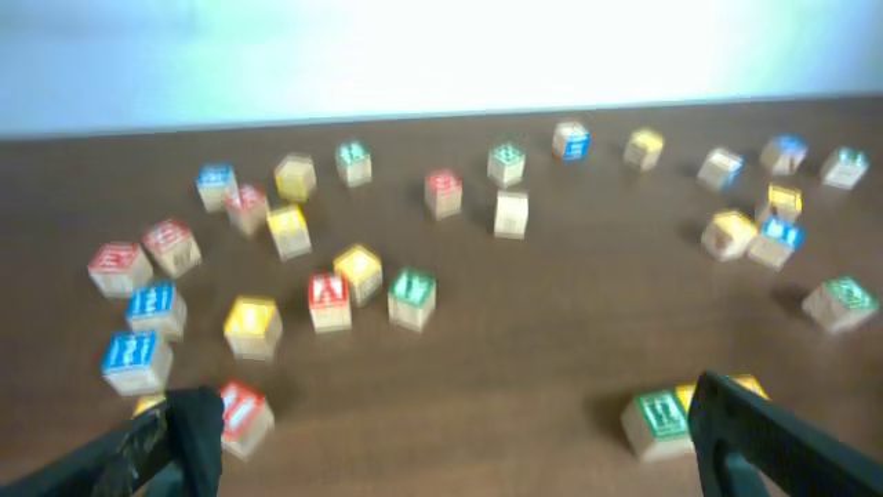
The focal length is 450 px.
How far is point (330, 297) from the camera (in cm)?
35.0
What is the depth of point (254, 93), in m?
0.57
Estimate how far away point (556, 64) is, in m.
0.61
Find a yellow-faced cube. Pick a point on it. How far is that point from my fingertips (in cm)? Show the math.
Where the fingertips would meet: pixel (438, 407), depth ≈ 9.5 cm
Yellow-faced cube: pixel (356, 264), depth ≈ 37.9 cm
Ahead = object depth - fingertip depth = 37.9 - 9.5 = 28.4 cm
Right of the fingertips ≈ -7.2 cm
Down from the fingertips ≈ -2.1 cm
Total distance = √(ahead² + right² + down²) = √(28.4² + (-7.2)² + (-2.1)²) = 29.4 cm
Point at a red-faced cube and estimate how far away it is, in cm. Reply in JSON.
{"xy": [120, 269], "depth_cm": 36.3}
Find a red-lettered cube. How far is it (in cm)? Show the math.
Position in the image: (329, 290)
Edges: (325, 273), (332, 330)
Size in the image = √((332 - 325)² + (330 - 273)²) = 57 px
Actual size ≈ 4.6 cm
Depth = focal length · actual size / size in the image = 450 · 4.6 / 57 = 36.3 cm
